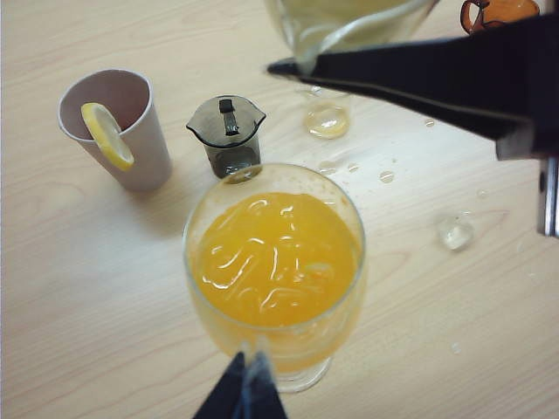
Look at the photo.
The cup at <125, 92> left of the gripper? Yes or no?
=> Yes.
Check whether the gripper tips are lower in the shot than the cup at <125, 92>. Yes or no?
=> Yes.
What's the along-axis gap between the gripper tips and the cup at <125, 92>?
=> It's 28.6 centimeters.
